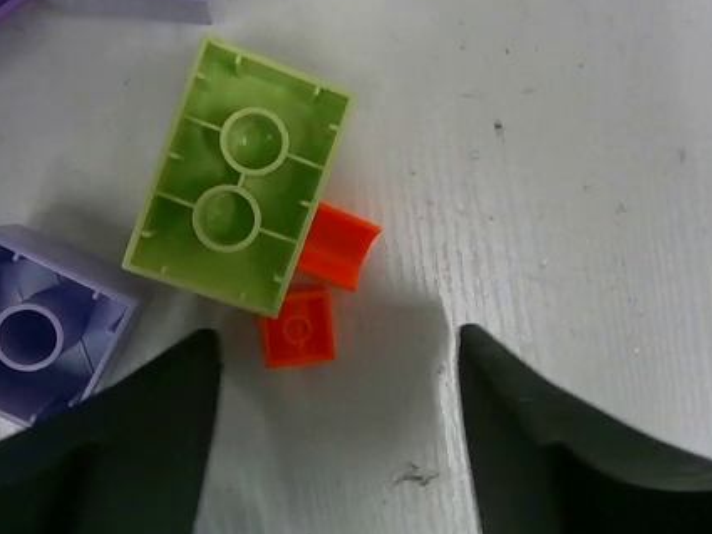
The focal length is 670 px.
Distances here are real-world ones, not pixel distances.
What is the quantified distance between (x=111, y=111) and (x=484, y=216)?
88mm

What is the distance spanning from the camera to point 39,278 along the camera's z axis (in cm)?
13.5

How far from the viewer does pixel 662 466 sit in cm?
7.2

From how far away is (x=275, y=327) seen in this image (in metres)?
0.15

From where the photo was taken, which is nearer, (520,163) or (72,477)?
(72,477)

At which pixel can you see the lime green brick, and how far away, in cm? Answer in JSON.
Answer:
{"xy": [238, 174], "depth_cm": 13.4}

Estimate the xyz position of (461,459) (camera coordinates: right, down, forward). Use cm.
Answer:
(2.6, 4.8, 16.4)

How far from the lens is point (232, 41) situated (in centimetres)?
14.6

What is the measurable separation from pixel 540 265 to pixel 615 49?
0.06m

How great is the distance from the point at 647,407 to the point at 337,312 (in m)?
0.08

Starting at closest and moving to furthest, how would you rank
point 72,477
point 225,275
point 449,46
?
point 72,477
point 225,275
point 449,46

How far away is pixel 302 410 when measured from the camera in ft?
0.52

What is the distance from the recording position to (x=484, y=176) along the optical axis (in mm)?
157

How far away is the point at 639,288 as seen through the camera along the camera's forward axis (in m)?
0.17

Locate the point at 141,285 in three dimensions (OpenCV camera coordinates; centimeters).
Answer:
(-4.7, 0.4, 14.4)

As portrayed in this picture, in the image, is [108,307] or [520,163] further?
[520,163]

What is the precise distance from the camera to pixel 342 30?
0.15m

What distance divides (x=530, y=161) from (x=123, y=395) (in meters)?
0.11
